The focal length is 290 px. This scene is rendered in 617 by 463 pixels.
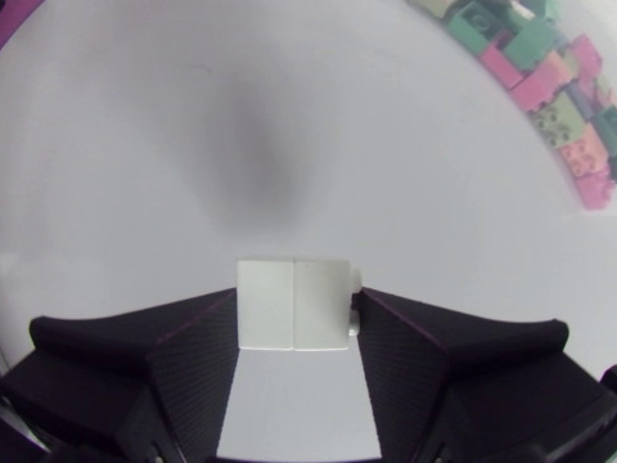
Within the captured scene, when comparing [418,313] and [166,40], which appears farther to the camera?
[166,40]

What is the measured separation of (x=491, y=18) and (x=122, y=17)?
0.286m

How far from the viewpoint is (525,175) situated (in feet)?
0.515

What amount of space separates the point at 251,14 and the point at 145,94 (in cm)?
9.3

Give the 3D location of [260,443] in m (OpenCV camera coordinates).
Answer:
(-0.028, 0.129, 0.142)

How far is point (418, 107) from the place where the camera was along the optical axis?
0.521 ft

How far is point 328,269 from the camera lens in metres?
0.099

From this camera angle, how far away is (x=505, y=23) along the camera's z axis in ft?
0.369

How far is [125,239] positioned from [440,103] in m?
0.211

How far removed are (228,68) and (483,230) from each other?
187 millimetres

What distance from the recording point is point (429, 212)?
0.154 m

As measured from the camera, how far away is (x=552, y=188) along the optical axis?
15.7 centimetres

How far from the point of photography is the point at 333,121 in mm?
157

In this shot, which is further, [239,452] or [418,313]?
[239,452]

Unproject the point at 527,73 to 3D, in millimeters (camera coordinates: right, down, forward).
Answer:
(144, -99, 129)

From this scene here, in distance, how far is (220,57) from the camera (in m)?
0.160

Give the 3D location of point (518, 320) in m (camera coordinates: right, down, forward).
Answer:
(0.138, 0.061, 0.150)

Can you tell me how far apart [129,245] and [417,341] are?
0.523 feet

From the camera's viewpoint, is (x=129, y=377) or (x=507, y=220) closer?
(x=129, y=377)

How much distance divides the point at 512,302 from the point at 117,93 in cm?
30.1

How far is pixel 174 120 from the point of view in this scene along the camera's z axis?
156mm

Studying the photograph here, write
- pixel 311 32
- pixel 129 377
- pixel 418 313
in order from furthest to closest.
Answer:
pixel 311 32, pixel 418 313, pixel 129 377

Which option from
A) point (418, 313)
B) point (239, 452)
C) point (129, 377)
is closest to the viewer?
point (129, 377)
